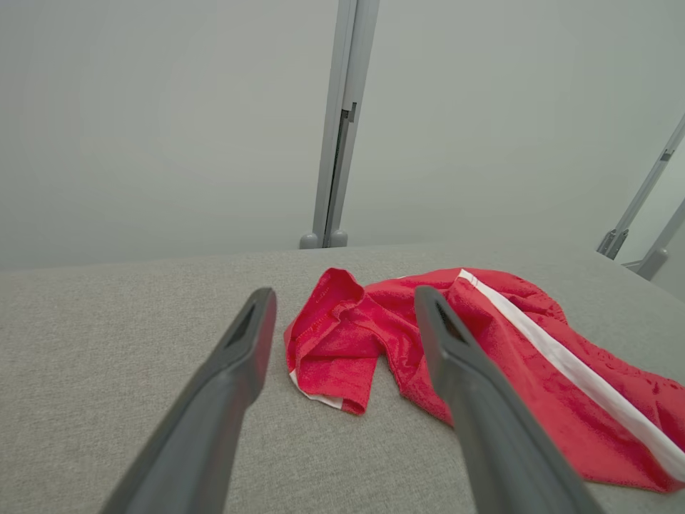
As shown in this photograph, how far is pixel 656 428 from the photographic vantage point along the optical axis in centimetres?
23.0

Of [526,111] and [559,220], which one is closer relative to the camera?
[526,111]

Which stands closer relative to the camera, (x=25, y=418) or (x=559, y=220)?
(x=25, y=418)

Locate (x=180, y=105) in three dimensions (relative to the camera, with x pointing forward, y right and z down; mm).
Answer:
(535, -247, -232)

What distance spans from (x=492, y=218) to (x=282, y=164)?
58.1cm

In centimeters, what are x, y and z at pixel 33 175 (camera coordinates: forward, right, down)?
(51.7, -46.1, -12.1)

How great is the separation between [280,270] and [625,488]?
1.130ft

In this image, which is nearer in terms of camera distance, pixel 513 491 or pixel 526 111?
pixel 513 491

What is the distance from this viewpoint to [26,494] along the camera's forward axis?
18.2 centimetres

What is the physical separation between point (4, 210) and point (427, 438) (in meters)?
0.669

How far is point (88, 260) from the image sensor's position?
61.3cm

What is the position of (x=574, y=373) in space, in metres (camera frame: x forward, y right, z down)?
(0.268, 0.181, 0.091)

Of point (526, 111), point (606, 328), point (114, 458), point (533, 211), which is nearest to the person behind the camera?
point (114, 458)

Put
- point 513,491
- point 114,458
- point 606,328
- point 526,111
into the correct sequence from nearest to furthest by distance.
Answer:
point 513,491 < point 114,458 < point 606,328 < point 526,111

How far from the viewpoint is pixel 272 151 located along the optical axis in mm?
624

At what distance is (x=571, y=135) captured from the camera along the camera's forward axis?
0.841 metres

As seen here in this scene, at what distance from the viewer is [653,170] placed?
1.024m

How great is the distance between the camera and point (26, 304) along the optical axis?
30.1 cm

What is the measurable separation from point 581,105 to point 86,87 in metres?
0.984

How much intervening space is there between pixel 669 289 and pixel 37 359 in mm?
1403

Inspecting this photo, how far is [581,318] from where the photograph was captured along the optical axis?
0.390 m

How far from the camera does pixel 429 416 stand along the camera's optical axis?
25.3cm

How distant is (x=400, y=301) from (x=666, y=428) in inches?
8.31
